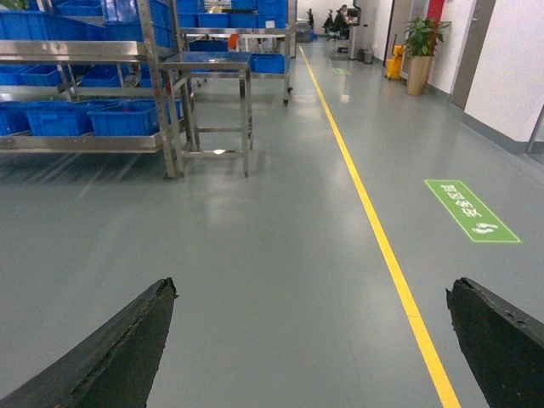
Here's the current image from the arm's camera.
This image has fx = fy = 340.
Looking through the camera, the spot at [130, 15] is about 225.4 cm away.
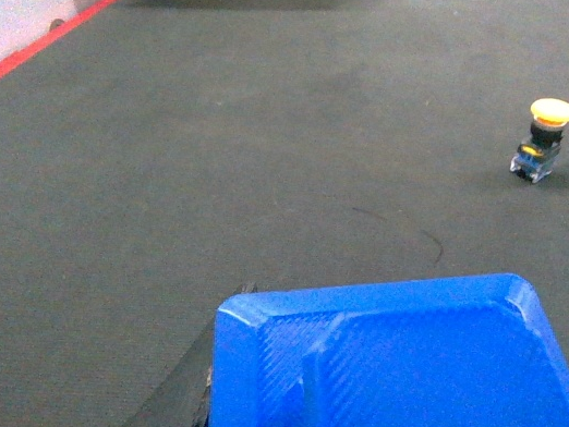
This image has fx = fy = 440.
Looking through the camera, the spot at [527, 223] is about 39.3 cm away.
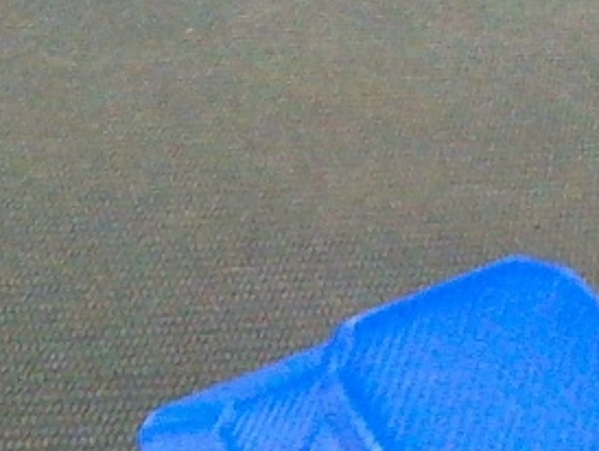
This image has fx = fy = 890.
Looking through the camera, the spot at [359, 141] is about 21.9 cm away.
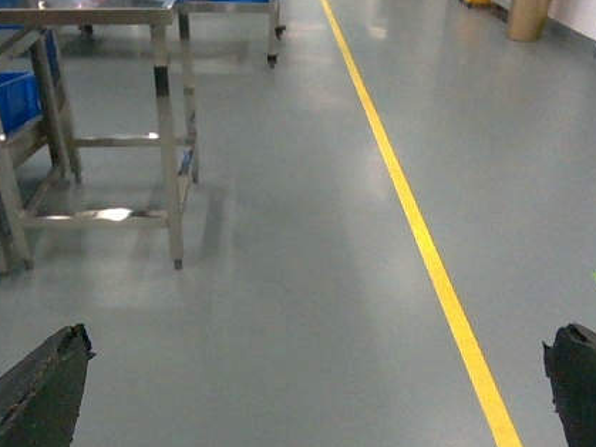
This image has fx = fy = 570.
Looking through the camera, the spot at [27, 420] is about 7.6 cm away.
